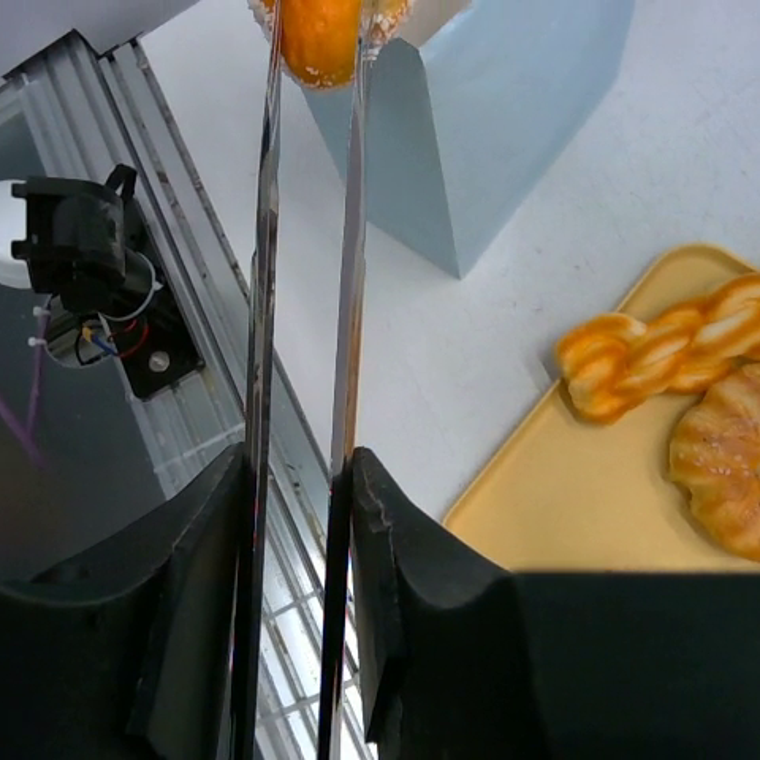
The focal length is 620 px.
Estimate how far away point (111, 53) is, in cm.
66.6
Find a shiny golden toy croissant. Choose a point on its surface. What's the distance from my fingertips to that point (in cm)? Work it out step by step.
Where the fingertips would meet: pixel (300, 458), depth ~ 14.9 cm
Shiny golden toy croissant: pixel (619, 360), depth ~ 43.0 cm
Ahead = object depth - fingertip depth = 43.0 - 14.9 = 28.1 cm
Right of the fingertips ~ 21.0 cm
Down from the fingertips ~ -3.7 cm
Total distance = sqrt(ahead**2 + right**2 + down**2) = sqrt(28.1**2 + 21.0**2 + (-3.7)**2) = 35.3 cm
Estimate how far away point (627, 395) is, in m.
0.428
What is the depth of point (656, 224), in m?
0.471
